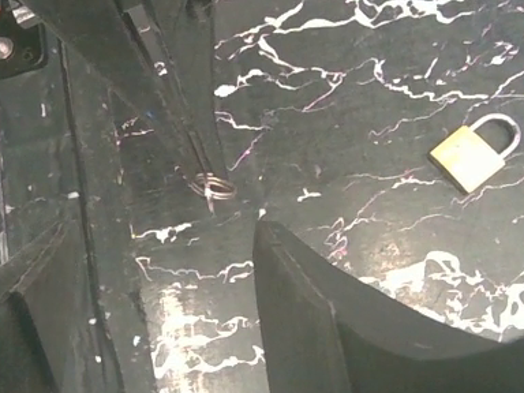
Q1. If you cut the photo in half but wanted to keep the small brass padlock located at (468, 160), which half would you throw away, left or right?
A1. left

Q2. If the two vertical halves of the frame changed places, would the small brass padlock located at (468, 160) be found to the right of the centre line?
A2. no

